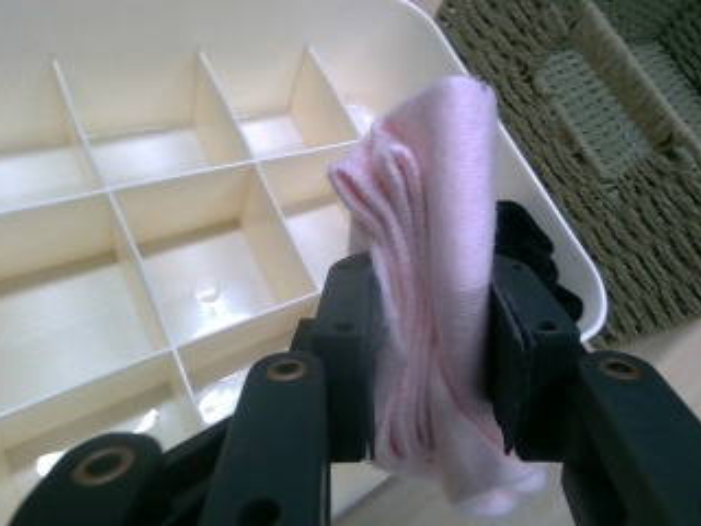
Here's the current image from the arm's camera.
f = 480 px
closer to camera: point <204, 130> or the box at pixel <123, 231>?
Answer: box at pixel <123, 231>
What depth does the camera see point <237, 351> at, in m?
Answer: 0.206
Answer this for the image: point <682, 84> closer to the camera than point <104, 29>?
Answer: No
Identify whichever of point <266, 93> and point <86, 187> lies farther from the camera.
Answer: point <266, 93>
